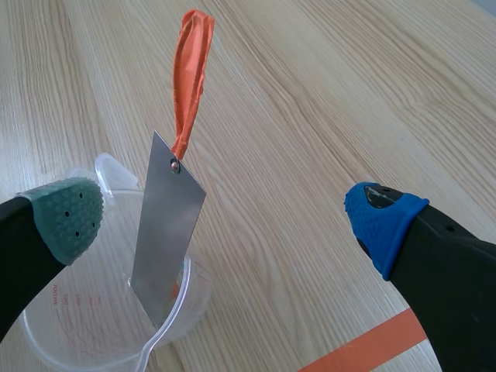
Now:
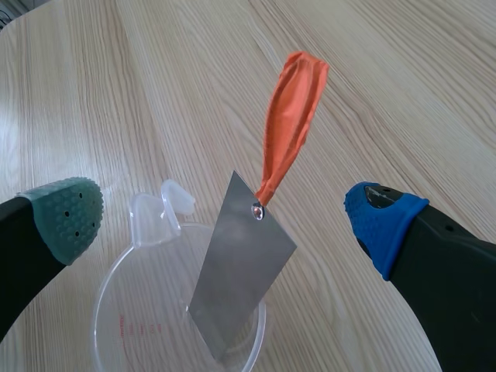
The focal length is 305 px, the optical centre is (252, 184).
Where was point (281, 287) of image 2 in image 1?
[220, 257]
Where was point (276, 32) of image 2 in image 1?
[220, 21]
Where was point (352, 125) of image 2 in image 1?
[288, 107]
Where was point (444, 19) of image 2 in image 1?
[371, 13]
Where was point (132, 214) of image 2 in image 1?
hidden
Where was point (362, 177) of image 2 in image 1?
[297, 155]
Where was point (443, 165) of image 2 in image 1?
[368, 141]
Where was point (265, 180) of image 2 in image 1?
[176, 132]
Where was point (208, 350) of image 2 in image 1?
[149, 321]
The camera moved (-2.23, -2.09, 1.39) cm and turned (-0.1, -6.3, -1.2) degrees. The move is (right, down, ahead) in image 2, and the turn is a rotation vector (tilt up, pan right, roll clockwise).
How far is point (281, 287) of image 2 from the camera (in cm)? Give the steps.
In image 1: (220, 257)
Lens distortion: small
Without the rotation = (220, 257) rotated by (0.1, 6.3, 1.2) degrees = (252, 256)
Disparity in y = 256 - 287 = -31 px
Pixels from centre = 256 - 184 = 72 px
Depth = (focal length × move down - pixels from centre × move ahead) / disparity = (305 × (-2.09) - 72 × 1.39) / (-31) = (-637.45 - 100.08) / (-31) = -737.53 / (-31) = 23.8 cm
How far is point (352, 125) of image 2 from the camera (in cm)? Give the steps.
In image 1: (288, 107)
Lens distortion: small
Without the rotation = (288, 107) rotated by (0.1, 6.3, 1.2) degrees = (324, 106)
Disparity in x = 324 - 352 = -28 px
Pixels from centre = 324 - 252 = 72 px
Depth = (focal length × move right - pixels from centre × move ahead) / disparity = (305 × (-2.23) - 72 × 1.39) / (-28) = (-680.15 - 100.08) / (-28) = -780.23 / (-28) = 27.9 cm
